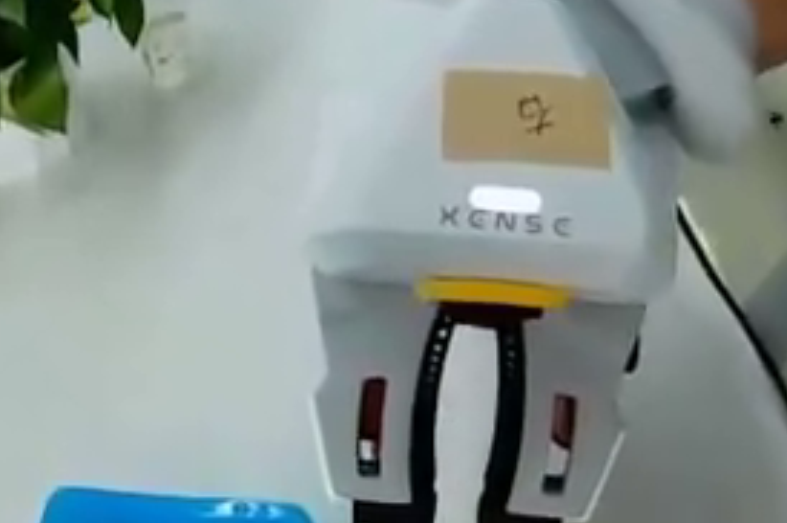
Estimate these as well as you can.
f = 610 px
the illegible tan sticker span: 25 mm
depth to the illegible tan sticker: 87 mm
